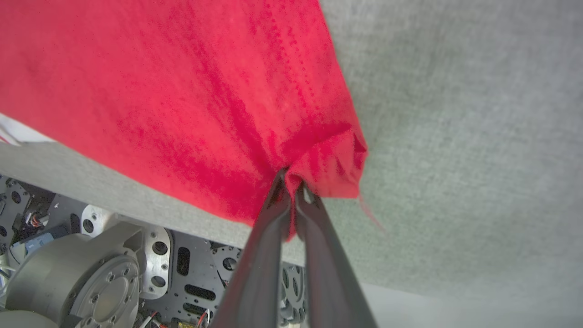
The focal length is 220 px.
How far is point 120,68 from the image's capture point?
9.3 centimetres

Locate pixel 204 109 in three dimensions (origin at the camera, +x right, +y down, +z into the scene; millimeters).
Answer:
(-37, -22, 96)

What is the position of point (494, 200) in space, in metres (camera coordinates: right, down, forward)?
(0.092, 0.018, 0.097)

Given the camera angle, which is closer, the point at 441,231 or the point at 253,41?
the point at 253,41

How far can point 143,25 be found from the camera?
3.35 inches

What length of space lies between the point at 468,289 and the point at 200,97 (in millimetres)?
172

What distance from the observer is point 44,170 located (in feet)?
0.439

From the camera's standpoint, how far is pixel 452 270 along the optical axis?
0.379ft

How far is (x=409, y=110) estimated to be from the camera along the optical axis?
0.089m

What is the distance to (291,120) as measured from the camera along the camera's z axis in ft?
0.297

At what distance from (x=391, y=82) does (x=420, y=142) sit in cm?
2.9

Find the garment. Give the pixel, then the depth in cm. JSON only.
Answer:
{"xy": [181, 91], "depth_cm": 9.3}

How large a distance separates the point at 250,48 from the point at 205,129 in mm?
40

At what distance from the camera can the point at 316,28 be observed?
0.080 meters

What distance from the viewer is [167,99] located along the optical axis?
9.6cm

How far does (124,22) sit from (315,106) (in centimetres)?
8.3

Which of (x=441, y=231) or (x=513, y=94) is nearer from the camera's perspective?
(x=513, y=94)
